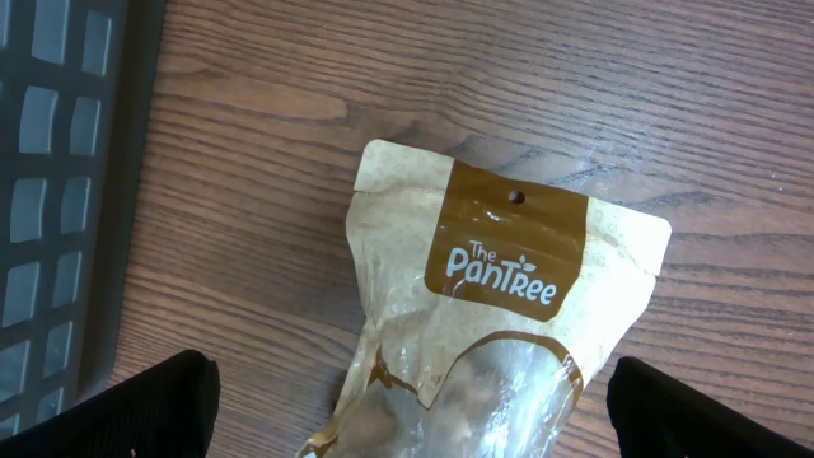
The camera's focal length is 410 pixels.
the packet ahead of fingertips along the approach axis (centimeters): 8.8
left or right from the fingertips to the packet: right
